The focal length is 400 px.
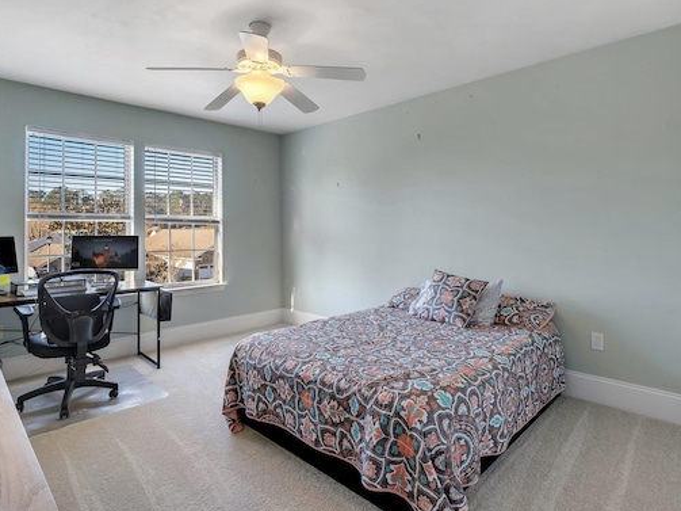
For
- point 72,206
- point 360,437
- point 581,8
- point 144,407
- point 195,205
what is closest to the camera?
point 360,437

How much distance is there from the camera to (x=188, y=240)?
460 centimetres

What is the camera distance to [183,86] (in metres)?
3.46

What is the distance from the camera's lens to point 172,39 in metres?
2.63

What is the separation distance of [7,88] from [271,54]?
258cm

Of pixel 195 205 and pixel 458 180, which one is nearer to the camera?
pixel 458 180

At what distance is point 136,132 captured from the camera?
13.2 feet

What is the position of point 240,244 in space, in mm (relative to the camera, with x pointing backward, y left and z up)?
(-5001, 1270, 140)

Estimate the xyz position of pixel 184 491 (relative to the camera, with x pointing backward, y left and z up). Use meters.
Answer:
(-2.01, 0.78, -1.18)

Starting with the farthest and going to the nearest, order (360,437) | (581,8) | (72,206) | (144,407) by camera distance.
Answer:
1. (72,206)
2. (144,407)
3. (581,8)
4. (360,437)

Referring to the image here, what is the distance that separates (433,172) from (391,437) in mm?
2749

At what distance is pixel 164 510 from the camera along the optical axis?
73.8 inches

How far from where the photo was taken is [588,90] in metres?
3.06

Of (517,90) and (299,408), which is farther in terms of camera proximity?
(517,90)

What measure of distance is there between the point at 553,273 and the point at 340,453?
7.39 feet

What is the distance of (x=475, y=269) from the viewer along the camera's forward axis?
3.71 metres

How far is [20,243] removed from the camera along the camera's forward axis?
11.1 feet

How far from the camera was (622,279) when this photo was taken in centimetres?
300

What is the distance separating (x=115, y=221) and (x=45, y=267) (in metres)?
0.75

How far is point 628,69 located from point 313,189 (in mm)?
3204

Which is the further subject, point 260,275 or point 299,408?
point 260,275

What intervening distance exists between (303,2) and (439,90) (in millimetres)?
1939

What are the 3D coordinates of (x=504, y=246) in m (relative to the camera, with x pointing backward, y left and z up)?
(-3.54, -1.39, 0.09)
